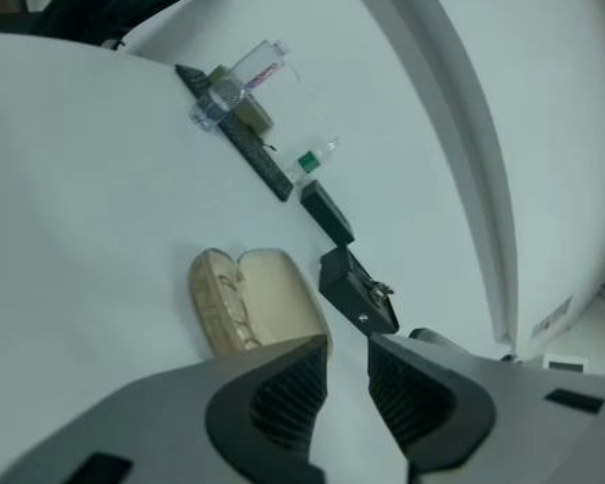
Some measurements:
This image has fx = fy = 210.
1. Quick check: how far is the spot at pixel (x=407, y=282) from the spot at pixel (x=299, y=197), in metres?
around 0.757 m
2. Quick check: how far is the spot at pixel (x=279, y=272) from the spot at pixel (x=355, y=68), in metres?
around 0.732 m
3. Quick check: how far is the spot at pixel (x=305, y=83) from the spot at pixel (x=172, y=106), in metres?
around 0.481 m
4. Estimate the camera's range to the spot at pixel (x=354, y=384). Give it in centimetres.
around 32.5 cm
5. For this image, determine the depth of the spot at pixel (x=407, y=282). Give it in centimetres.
around 101.4 cm
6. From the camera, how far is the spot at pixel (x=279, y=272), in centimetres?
around 27.4 cm
